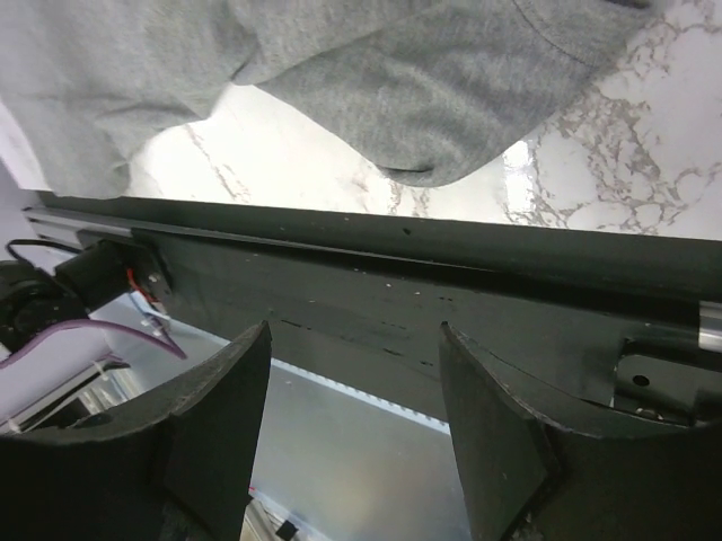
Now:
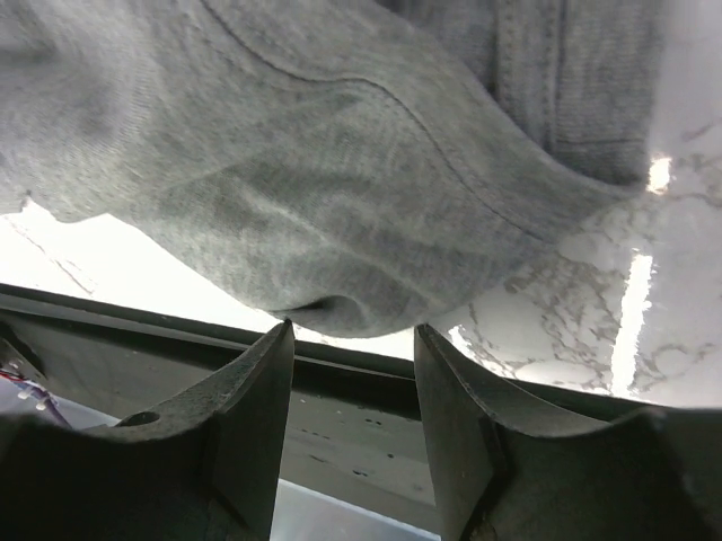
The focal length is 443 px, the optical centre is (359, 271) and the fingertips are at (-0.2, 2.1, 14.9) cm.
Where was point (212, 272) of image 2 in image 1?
[351, 130]
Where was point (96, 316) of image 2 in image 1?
[224, 234]
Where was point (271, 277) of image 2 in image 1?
[392, 134]
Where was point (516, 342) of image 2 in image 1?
[568, 188]
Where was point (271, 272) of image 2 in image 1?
[392, 129]
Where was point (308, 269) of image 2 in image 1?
[419, 124]
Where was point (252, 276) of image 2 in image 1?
[378, 134]
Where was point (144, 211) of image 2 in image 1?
[312, 84]
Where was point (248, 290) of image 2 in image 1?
[373, 145]
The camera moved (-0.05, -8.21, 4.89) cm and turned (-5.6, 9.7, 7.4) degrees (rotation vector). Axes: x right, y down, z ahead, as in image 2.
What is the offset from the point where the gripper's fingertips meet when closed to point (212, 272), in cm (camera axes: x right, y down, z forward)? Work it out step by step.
Same point in image 1: (351, 130)
Lens distortion: small
Without the rotation = (351, 130) rotated by (5.6, -9.7, -7.4) degrees = (251, 84)
Disparity in y = 84 − 272 = -188 px
Pixels from centre = 84 − 271 = -187 px
Depth = (focal length × move down − pixels from centre × move ahead) / disparity = (443 × (-8.21) − (-187) × 4.89) / (-188) = (-3637.03 − (-914.43)) / (-188) = -2722.6 / (-188) = 14.5 cm
Right of the camera = (x − centre x) × depth / focal length = (212 − 359) × 14.5 / 443 = -4.8 cm
Down from the camera = (y − centre y) × depth / focal length = (272 − 271) × 14.5 / 443 = 0.0 cm
From the fingertips = (right, down, depth) − fingertips = (-4.8, 0.0, 14.5) − (-0.2, 2.1, 14.9) = (-4.6, -2.1, -0.4) cm
Between the fingers? maybe
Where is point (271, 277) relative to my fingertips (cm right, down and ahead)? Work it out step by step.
Same point in image 1: (392, 134)
Lens distortion: small
Without the rotation = (392, 134) rotated by (5.6, -9.7, -7.4) degrees = (295, 86)
Disparity in y = 86 − 277 = -191 px
Pixels from centre = 86 − 271 = -185 px
Depth = (focal length × move down − pixels from centre × move ahead) / disparity = (443 × (-8.21) − (-185) × 4.89) / (-191) = (-3637.03 − (-904.65)) / (-191) = -2732.38 / (-191) = 14.3 cm
Right of the camera = (x − centre x) × depth / focal length = (271 − 359) × 14.3 / 443 = -2.8 cm
Down from the camera = (y − centre y) × depth / focal length = (277 − 271) × 14.3 / 443 = 0.2 cm
From the fingertips = (right, down, depth) − fingertips = (-2.8, 0.2, 14.3) − (-0.2, 2.1, 14.9) = (-2.6, -1.9, -0.6) cm
Between the fingers? maybe
